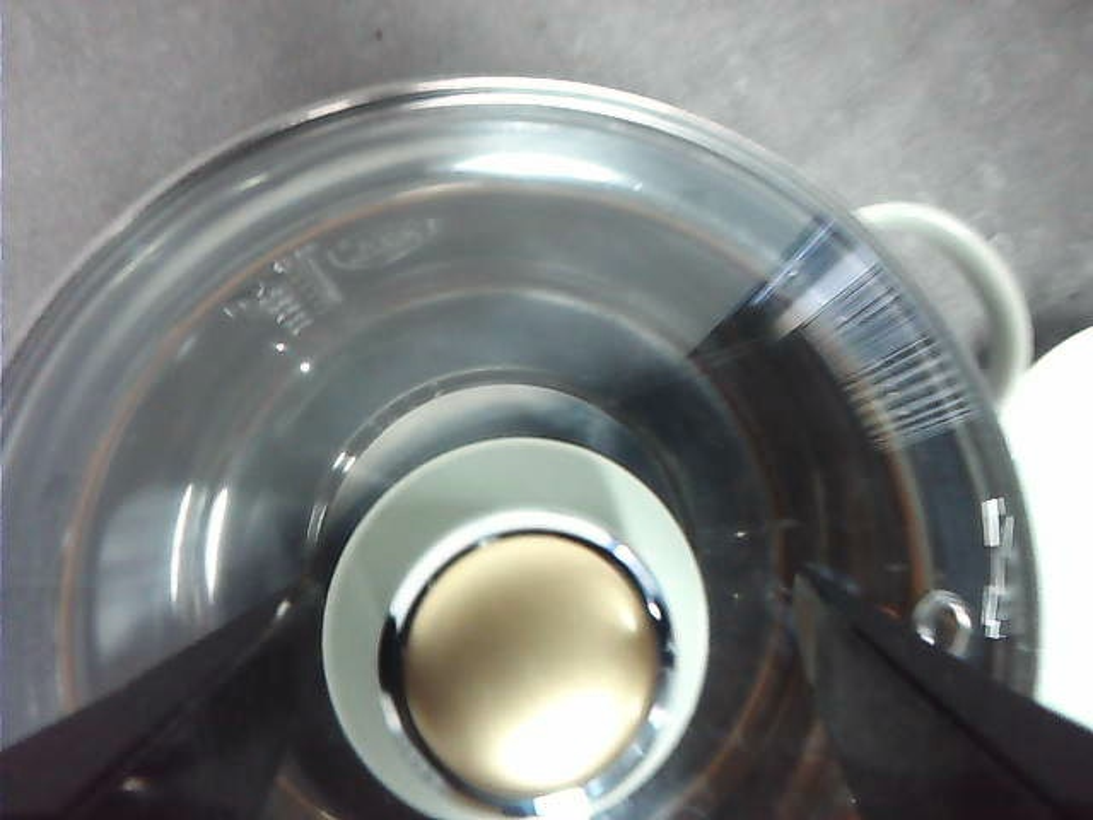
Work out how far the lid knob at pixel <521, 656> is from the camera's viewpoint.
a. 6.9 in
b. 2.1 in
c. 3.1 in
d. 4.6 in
d
